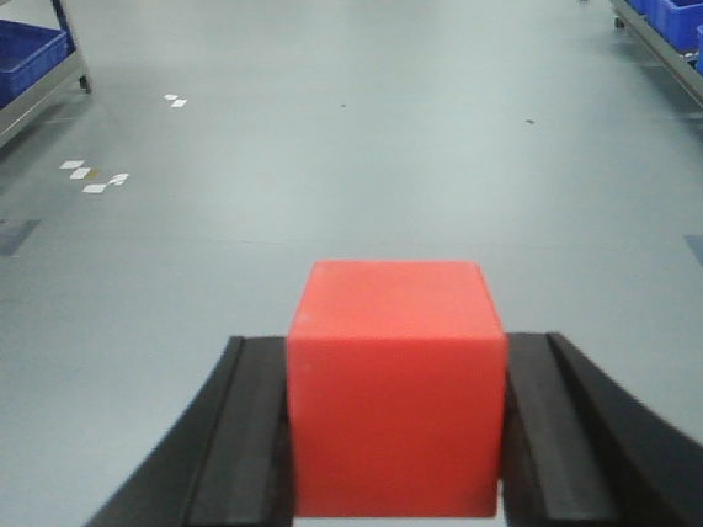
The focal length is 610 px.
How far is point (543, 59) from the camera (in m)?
2.684
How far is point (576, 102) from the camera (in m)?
2.331
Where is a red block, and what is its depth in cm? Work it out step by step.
Pixel: (398, 342)
Edge pixels: (288, 389), (504, 389)
Apparent span = 504 - 288 = 216 px
Actual span ≈ 3.5 cm
Distance = focal length * actual span / apparent span = 610 * 3.5 / 216 = 9.9 cm
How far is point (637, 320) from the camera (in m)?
1.419
